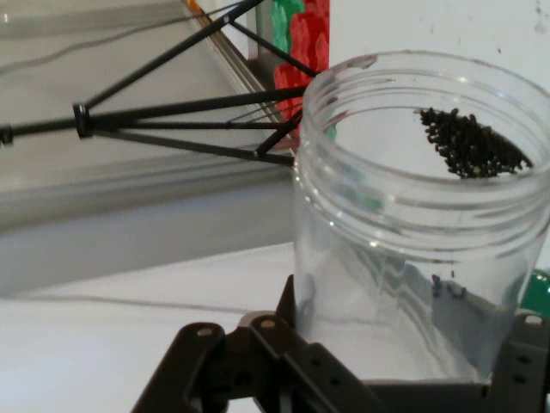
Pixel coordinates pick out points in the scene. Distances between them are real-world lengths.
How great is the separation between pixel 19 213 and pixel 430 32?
837 millimetres

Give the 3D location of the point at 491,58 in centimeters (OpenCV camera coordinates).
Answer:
(18.7, -12.8, 45.3)

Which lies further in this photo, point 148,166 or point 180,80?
point 180,80

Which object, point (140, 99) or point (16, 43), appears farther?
point (16, 43)

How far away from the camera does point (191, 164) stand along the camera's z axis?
113.3cm

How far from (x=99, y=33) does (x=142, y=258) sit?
1.94 m

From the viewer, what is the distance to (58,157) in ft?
4.30

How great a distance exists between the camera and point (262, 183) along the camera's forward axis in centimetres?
119.0

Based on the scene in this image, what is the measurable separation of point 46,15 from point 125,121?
2344 mm

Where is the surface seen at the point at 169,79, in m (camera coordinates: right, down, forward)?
(-0.390, -0.475, 1.944)

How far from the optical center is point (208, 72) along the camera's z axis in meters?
1.97

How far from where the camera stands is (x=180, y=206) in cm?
110.1

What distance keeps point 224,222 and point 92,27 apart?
201.2 cm

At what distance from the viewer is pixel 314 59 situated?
1.03 m

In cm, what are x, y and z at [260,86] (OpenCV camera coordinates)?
(-4.2, -37.1, 160.2)

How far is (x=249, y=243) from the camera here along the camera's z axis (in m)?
0.99

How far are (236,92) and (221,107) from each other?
0.85 metres

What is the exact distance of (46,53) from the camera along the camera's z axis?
2.33m

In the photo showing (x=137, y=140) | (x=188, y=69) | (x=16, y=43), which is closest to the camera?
(x=137, y=140)

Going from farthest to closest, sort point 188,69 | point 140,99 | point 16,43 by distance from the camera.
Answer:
point 16,43
point 188,69
point 140,99

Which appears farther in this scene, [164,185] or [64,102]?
[64,102]

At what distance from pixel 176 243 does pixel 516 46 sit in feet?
2.35

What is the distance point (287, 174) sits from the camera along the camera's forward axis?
1.21 m
